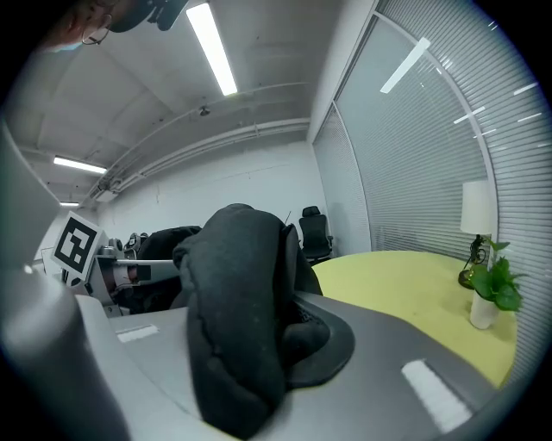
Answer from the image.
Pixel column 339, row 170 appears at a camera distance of 1.61 meters.
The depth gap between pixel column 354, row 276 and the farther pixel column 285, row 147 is 1.98 meters.
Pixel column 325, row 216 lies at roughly 2.34 meters from the camera.
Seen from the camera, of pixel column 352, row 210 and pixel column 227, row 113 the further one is pixel column 227, row 113.
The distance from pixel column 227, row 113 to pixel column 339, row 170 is 2.36 meters.
